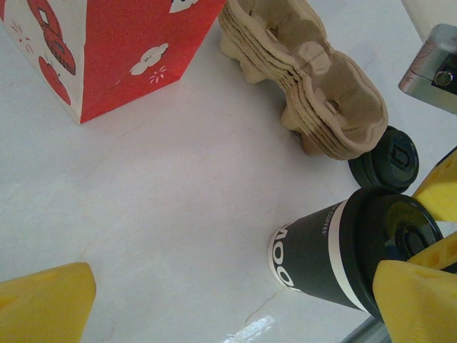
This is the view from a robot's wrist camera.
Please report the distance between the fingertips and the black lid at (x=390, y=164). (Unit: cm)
Estimated at 30.4 cm.
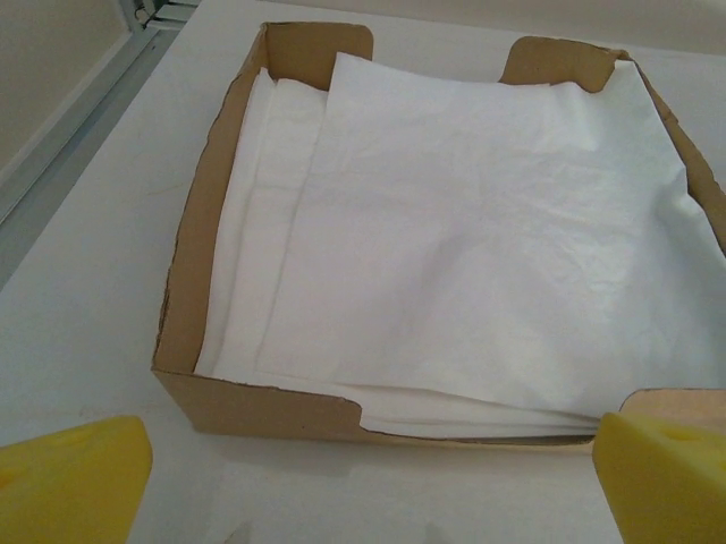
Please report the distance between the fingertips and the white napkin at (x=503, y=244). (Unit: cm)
Estimated at 13.3 cm.
